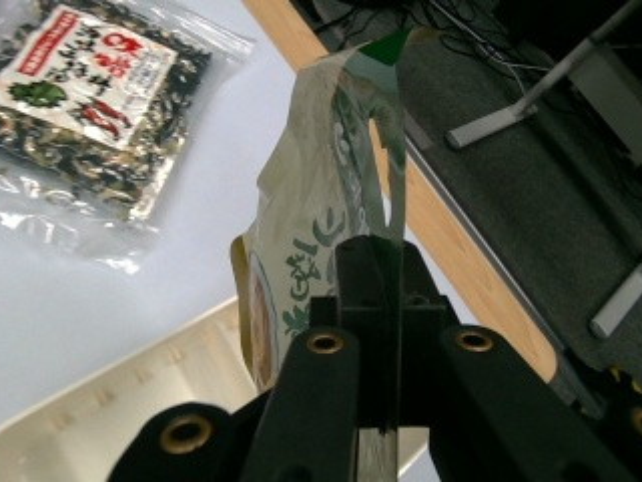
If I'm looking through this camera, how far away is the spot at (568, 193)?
about 1.61 m

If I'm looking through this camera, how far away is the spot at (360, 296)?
about 0.08 m

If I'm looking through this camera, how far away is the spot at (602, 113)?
about 1.45 m

